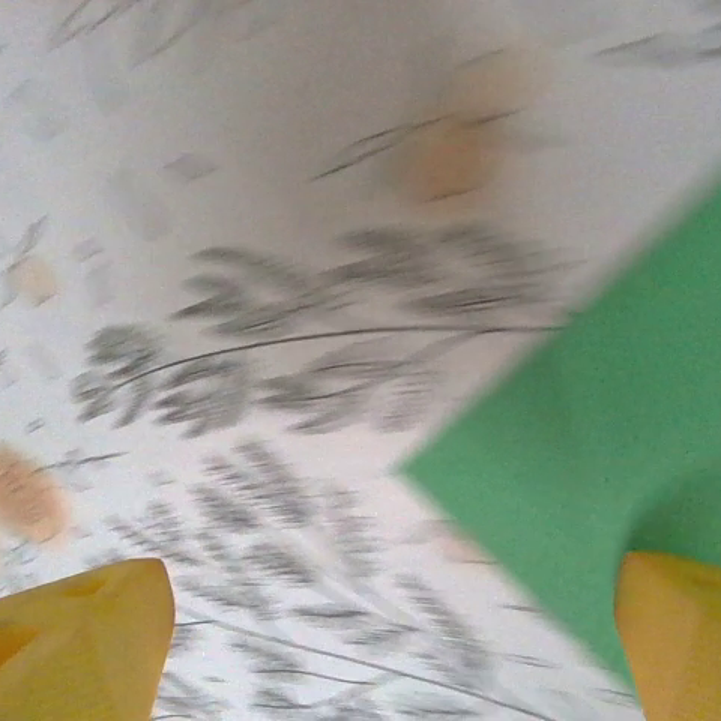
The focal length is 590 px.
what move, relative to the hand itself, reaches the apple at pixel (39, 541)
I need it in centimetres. Not in frame.
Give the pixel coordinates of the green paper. (684, 406)
